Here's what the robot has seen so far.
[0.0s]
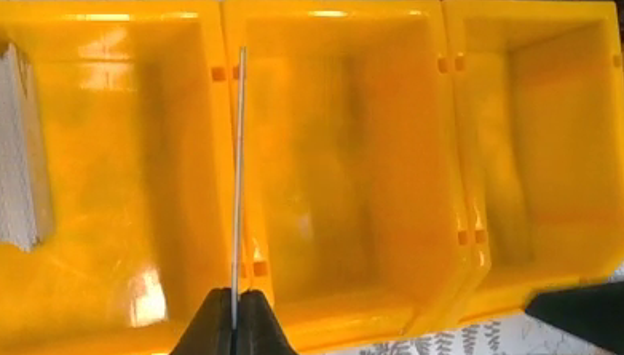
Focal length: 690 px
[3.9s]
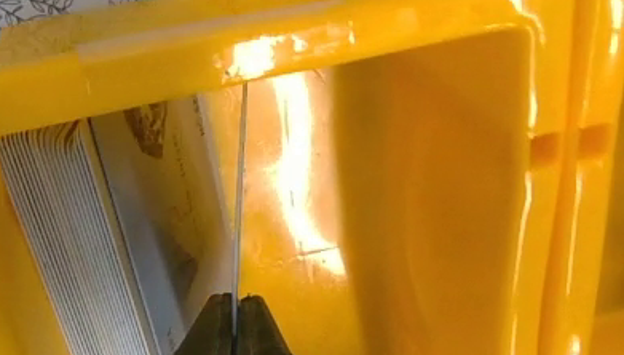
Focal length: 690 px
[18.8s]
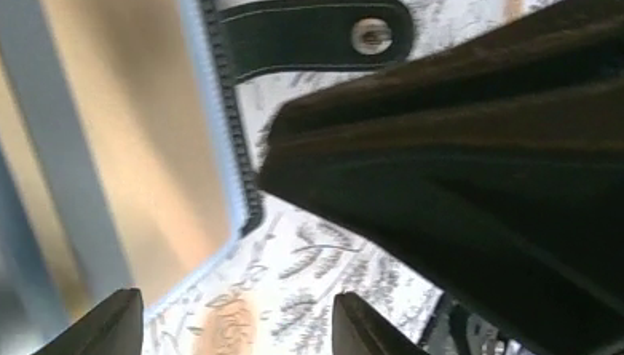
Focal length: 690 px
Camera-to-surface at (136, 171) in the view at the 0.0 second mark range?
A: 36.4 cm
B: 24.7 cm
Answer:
A
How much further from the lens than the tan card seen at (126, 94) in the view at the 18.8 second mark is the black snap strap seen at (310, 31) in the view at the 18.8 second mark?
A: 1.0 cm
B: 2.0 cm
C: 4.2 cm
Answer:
C
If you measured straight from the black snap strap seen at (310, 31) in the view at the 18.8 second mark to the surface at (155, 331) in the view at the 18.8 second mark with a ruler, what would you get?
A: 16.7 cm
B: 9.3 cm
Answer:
B
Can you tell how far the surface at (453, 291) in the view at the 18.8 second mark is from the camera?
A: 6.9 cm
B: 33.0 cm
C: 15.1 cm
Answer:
C
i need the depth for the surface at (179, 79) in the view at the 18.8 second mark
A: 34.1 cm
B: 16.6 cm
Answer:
B
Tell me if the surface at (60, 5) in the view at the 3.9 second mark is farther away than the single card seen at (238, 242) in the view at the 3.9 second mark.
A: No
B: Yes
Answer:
A
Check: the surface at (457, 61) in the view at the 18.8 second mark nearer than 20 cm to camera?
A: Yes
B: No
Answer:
A
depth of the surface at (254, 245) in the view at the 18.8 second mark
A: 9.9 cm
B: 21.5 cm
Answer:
B
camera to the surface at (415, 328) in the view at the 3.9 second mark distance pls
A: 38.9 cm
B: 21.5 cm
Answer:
B
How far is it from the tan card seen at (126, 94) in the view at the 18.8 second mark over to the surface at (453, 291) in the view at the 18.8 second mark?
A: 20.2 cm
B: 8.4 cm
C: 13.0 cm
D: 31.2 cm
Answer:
B
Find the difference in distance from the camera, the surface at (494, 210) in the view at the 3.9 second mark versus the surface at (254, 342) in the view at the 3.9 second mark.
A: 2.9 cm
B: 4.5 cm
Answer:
B
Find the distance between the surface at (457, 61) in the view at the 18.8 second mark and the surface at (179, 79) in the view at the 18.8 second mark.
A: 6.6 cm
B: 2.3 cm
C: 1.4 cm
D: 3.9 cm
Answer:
A
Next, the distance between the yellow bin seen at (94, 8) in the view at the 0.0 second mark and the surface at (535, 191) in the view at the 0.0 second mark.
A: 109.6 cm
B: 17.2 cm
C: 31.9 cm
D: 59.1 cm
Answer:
C
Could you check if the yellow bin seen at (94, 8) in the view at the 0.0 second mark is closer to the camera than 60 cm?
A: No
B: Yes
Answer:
B
